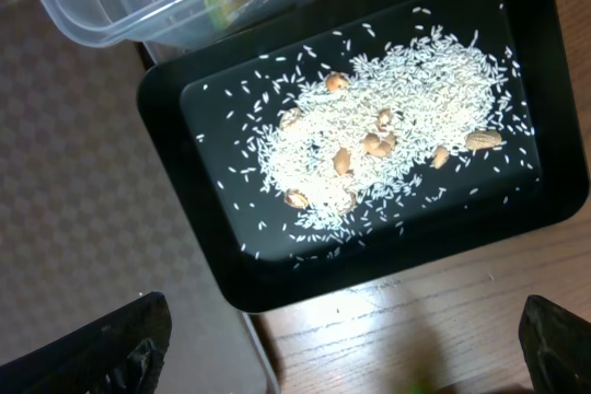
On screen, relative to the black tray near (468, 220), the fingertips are lower.
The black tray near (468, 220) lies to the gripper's right.
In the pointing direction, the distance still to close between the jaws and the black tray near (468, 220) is 7 inches.
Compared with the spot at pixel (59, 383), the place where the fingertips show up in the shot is higher.
